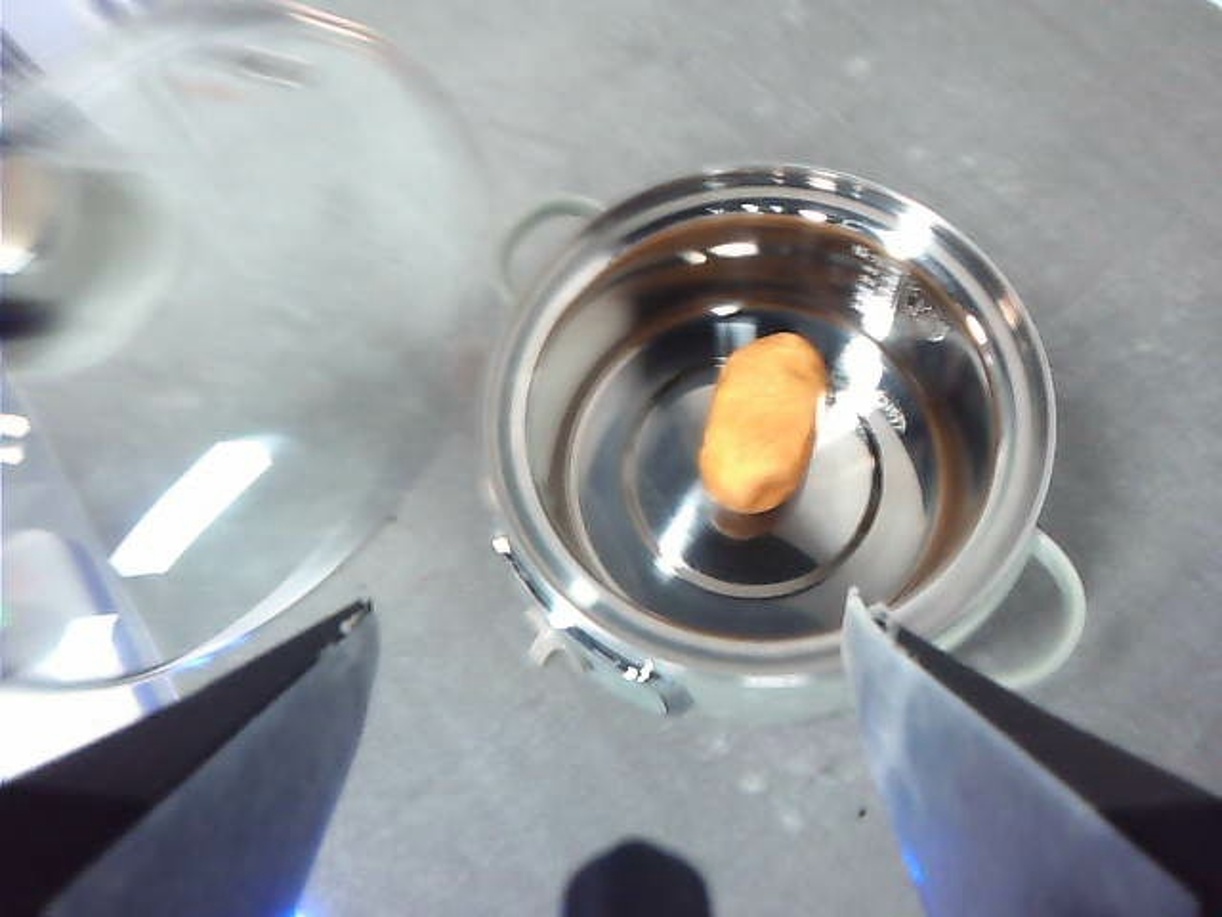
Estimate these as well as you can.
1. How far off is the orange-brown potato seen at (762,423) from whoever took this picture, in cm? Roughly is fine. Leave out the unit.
39
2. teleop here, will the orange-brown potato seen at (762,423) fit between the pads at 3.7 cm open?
no
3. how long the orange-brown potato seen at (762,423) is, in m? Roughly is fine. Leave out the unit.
0.09
